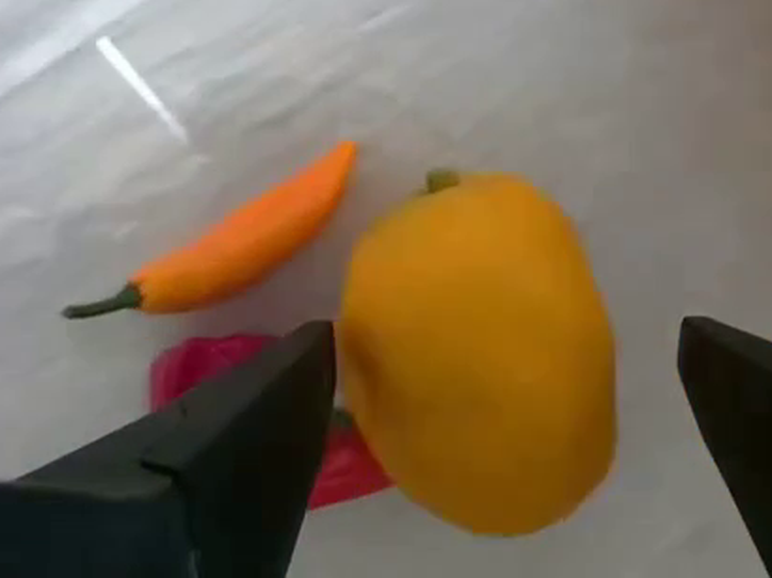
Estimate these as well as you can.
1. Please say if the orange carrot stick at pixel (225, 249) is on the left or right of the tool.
Left.
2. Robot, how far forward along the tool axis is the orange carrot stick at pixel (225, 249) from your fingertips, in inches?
0.7in.
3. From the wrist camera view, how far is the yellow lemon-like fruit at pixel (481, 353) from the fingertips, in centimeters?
1.6cm.
